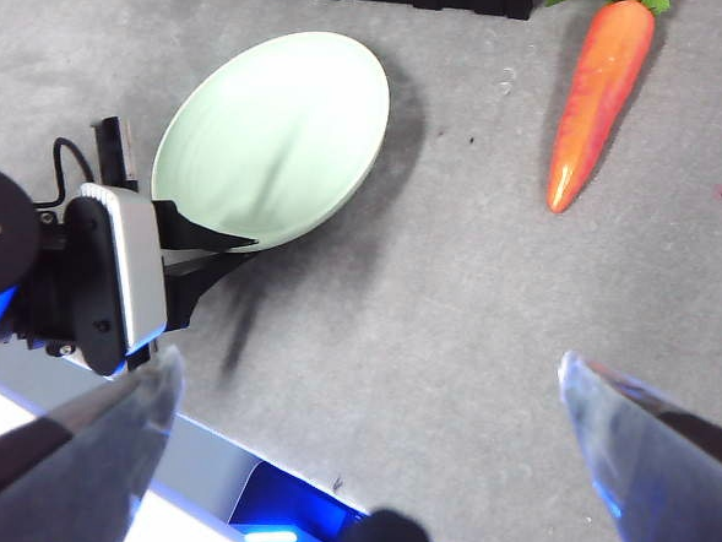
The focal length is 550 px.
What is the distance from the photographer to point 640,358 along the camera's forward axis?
31.2 centimetres

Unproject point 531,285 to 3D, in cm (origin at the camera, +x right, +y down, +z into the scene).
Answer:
(10.7, 0.9, 34.4)

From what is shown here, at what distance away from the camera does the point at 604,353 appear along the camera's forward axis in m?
0.319

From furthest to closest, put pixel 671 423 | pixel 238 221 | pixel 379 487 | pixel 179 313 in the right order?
pixel 238 221 → pixel 379 487 → pixel 179 313 → pixel 671 423

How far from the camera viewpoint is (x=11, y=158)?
543 millimetres

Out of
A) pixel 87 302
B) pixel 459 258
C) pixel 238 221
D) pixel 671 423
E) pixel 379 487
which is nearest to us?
pixel 671 423

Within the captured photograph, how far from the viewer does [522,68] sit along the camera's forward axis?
0.392 meters

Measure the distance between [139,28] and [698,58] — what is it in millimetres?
483

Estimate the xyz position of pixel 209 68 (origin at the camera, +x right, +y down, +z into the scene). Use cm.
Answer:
(-13.5, -18.1, 49.4)

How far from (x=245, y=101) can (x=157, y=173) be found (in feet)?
0.293

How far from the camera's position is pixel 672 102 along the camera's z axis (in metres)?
0.348

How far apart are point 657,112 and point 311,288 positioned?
0.842 ft

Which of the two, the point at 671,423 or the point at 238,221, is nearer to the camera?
the point at 671,423

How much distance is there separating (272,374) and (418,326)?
107 millimetres

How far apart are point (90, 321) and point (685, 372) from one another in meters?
0.309

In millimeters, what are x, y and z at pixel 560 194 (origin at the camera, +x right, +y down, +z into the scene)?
(124, -48, 340)

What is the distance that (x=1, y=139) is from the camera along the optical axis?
1.825 ft

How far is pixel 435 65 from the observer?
417 mm

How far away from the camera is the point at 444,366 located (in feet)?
1.141

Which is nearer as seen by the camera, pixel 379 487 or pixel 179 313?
pixel 179 313

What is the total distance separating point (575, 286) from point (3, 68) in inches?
24.14

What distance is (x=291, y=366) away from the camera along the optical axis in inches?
15.06

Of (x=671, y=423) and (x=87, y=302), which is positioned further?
(x=87, y=302)
